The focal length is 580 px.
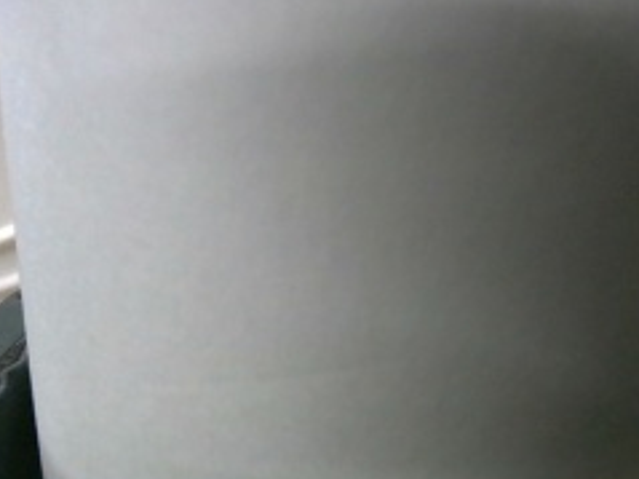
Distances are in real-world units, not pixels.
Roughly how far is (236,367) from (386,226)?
0.70 inches

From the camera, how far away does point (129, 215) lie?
0.048m

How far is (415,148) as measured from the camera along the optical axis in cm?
4.4

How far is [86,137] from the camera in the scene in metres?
0.047

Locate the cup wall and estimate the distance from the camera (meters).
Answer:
(370, 279), 0.047 meters

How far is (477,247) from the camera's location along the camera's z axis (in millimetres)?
47

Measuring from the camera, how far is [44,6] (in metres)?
0.046

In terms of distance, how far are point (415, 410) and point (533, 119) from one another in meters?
0.026

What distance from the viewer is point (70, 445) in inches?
2.32

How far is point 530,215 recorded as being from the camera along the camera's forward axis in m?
0.047

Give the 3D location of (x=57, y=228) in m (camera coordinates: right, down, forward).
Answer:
(-0.024, -0.001, 0.052)

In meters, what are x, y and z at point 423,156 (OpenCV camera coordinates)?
(0.008, -0.006, 0.044)

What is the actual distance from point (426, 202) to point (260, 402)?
0.022 metres

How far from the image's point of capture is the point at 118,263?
4.9 cm
